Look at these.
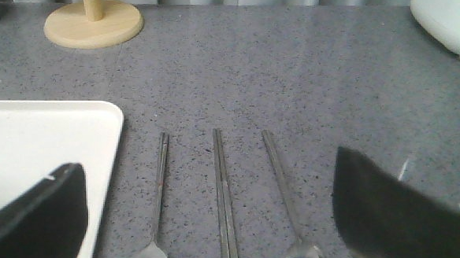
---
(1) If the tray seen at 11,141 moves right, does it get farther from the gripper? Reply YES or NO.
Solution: NO
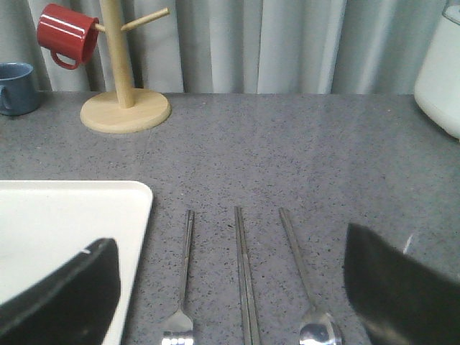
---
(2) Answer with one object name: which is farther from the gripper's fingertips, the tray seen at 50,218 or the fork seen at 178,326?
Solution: the tray
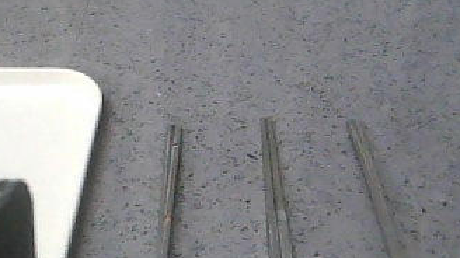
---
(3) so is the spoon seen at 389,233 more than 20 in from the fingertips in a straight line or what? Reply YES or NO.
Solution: NO
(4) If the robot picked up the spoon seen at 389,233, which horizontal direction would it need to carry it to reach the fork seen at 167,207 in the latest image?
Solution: left
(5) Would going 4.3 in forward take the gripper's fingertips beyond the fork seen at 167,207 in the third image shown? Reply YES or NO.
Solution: NO
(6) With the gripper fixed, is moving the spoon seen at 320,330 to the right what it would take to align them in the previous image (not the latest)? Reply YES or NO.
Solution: NO
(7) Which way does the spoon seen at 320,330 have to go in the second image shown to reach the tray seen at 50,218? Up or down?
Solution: up
